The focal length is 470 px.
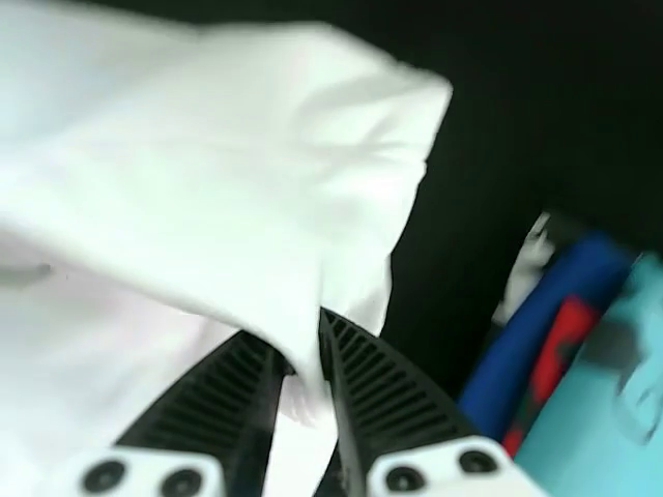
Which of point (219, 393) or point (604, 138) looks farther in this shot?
point (604, 138)

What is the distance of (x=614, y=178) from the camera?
0.234 metres

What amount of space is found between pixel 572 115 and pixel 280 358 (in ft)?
0.638

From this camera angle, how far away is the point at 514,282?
0.228m

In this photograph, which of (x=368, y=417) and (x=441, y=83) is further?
(x=441, y=83)

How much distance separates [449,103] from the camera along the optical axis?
22.2cm

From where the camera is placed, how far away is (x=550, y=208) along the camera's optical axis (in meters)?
0.230

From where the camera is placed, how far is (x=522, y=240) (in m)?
0.228

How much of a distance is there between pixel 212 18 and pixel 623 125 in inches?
7.98

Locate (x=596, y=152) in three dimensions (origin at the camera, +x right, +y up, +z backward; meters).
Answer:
(0.124, 0.048, -0.232)

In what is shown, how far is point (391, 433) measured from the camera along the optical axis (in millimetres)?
87

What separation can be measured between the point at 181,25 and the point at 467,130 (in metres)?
0.137

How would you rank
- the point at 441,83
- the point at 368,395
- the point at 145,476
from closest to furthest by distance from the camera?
the point at 145,476
the point at 368,395
the point at 441,83

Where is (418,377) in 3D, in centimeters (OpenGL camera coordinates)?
(1.6, -2.8, -10.1)

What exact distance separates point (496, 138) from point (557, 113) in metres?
0.034

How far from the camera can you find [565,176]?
0.230 meters

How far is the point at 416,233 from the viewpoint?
22.0 centimetres
